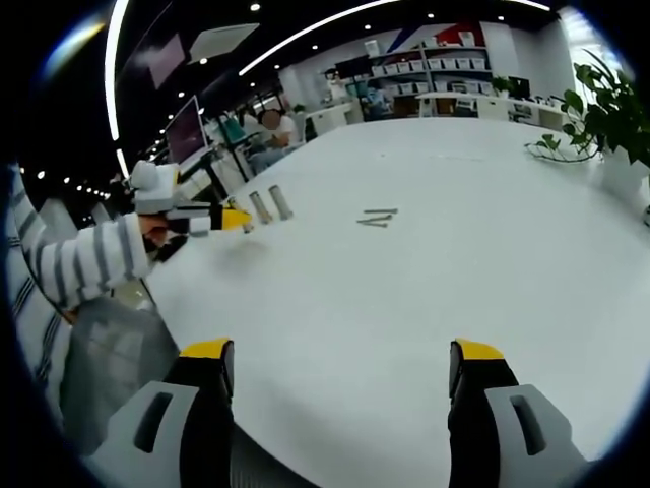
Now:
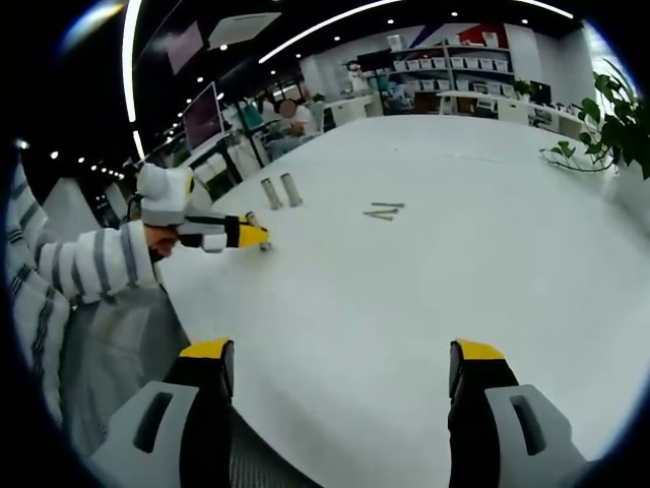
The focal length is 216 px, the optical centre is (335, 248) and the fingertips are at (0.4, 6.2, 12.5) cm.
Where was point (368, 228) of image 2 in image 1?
[362, 236]
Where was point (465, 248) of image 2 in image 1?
[461, 249]
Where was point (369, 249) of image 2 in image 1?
[365, 257]
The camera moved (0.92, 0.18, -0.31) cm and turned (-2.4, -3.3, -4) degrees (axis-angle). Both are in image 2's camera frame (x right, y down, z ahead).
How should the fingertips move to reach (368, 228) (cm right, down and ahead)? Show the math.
Match in image 1: (362, 236)
Lens distortion: small
Without the rotation = (362, 236) rotated by (2.4, 3.3, 4) degrees = (376, 229)
Shift in x = 376 − 368 = 8 px, too small to triangulate
Depth by eye ≈ 28.8 cm
Right of the camera ≈ 4.6 cm
Down from the camera ≈ -2.8 cm
From the fingertips = (right, down, depth) − fingertips = (4.6, -2.8, 28.8) − (0.4, 6.2, 12.5) = (4.2, -9.0, 16.3) cm
Would the fingertips close on that exact spot? no
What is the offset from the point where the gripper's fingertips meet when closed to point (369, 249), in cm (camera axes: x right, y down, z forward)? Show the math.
Match in image 1: (365, 257)
Lens distortion: small
Without the rotation = (365, 257) rotated by (2.4, 3.3, 4) degrees = (377, 251)
Shift in x = 377 − 369 = 8 px, too small to triangulate
Depth by eye ≈ 25.7 cm
Right of the camera = (x − centre x) × depth ÷ focal length = (369 − 335) × 25.7 ÷ 216 = 4.0 cm
Down from the camera = (y − centre y) × depth ÷ focal length = (249 − 248) × 25.7 ÷ 216 = 0.1 cm
From the fingertips = (right, down, depth) − fingertips = (4.0, 0.1, 25.7) − (0.4, 6.2, 12.5) = (3.6, -6.1, 13.2) cm
Would the fingertips close on that exact spot? no
